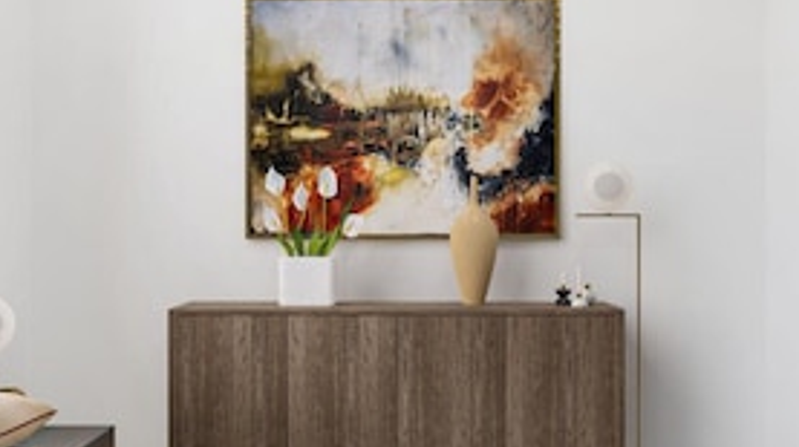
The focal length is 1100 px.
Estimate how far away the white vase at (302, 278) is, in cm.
416.4
